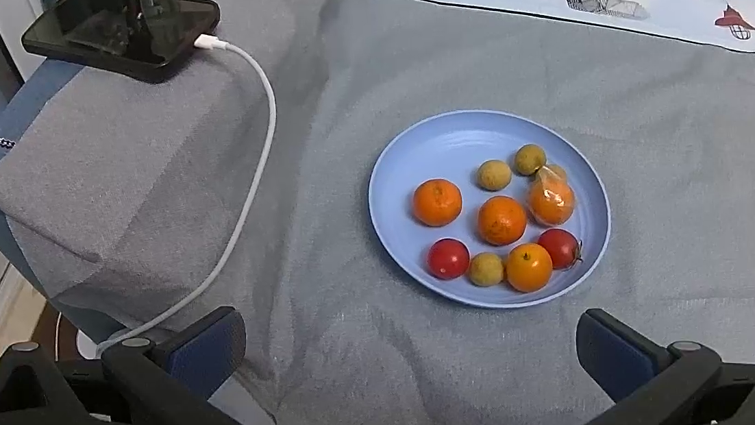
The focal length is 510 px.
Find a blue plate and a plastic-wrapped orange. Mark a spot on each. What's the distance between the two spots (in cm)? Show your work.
Blue plate: at (449, 144), depth: about 44.3 cm
Plastic-wrapped orange: at (549, 197), depth: about 38.3 cm
Offset across the image: about 8.6 cm
Depth offset = 44.3 - 38.3 = 6.0 cm
Straight-line distance = sqrt(offset across the image^2 + depth offset^2) = sqrt(8.6^2 + 6.0^2) = 10.5 cm
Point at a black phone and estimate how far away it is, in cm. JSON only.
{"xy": [141, 35], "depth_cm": 28.5}
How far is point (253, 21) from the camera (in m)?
0.353
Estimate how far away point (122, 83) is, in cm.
27.5
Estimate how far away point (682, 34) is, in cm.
58.8
